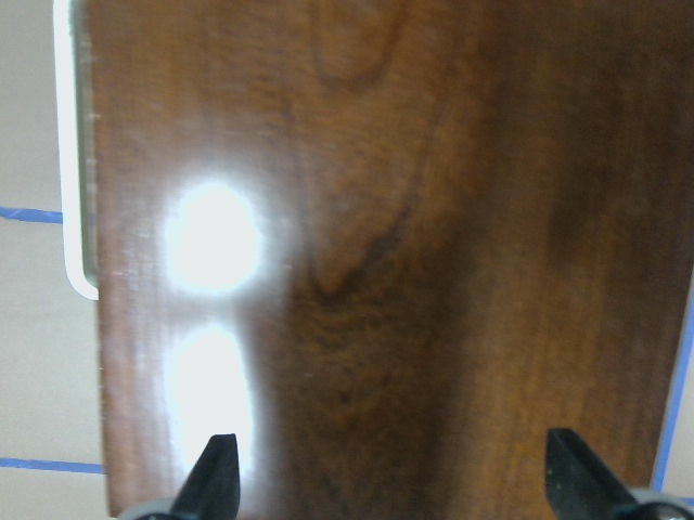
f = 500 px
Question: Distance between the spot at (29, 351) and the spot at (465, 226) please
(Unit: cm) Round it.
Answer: 42 centimetres

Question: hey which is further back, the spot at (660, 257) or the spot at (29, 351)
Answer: the spot at (29, 351)

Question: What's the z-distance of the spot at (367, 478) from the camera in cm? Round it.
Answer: 24 centimetres

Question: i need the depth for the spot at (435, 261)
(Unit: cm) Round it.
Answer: 22 centimetres

